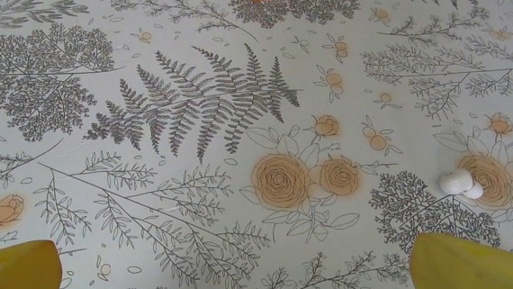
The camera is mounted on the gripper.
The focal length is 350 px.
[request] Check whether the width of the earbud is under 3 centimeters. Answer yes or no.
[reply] yes
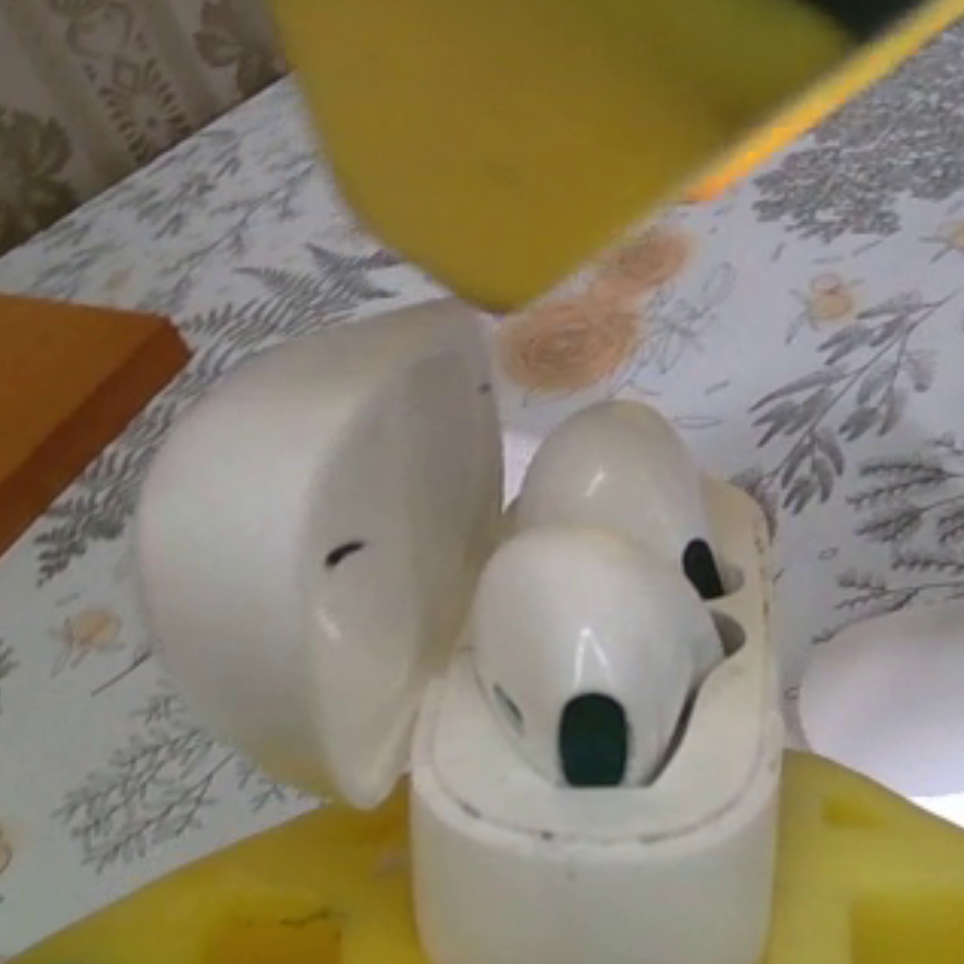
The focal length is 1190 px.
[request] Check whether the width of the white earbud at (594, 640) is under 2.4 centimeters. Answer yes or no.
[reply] yes
